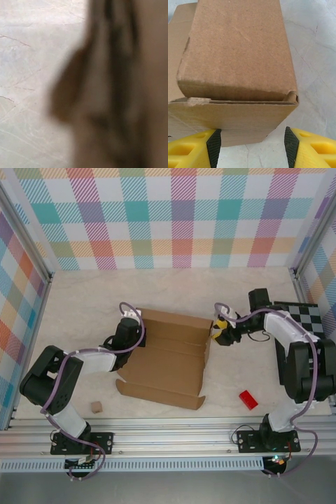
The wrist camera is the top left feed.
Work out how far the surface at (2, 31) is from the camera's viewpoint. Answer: 24.6 cm
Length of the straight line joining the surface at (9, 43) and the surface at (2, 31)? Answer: 1.7 cm
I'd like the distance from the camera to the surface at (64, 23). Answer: 24.3 cm
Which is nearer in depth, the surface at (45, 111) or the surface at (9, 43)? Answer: the surface at (45, 111)
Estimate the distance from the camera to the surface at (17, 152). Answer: 17.9 cm
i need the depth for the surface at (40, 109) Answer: 19.6 cm
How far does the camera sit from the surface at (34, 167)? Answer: 17.2 cm
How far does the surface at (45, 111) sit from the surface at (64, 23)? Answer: 9.1 cm
